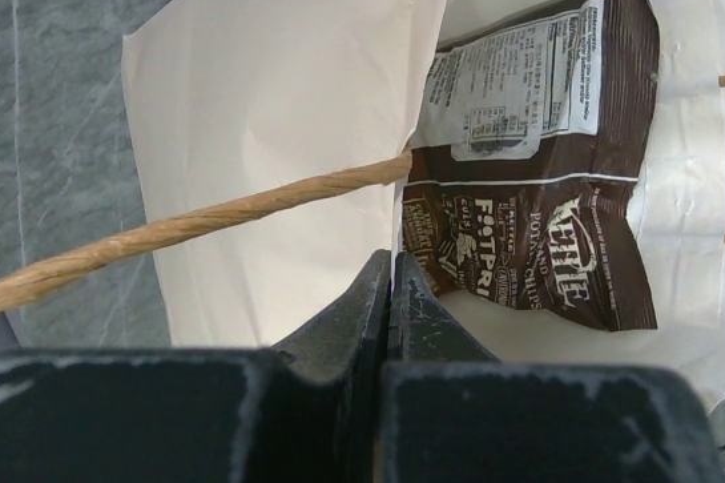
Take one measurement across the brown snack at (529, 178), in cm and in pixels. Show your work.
Actual span: about 12.8 cm
Edges: (528, 308), (532, 14)
Apparent span = sqrt((532 - 528)^2 + (308 - 14)^2) = 294 px
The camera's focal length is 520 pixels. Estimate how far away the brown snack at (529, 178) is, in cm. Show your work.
Depth = focal length * actual span / apparent span = 520 * 12.8 / 294 = 22.6 cm
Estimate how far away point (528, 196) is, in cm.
21.8
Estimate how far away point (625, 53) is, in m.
0.21
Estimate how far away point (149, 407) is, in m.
0.03
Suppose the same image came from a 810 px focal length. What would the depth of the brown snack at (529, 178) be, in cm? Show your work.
Depth = focal length * actual span / apparent span = 810 * 12.8 / 294 = 35.3 cm
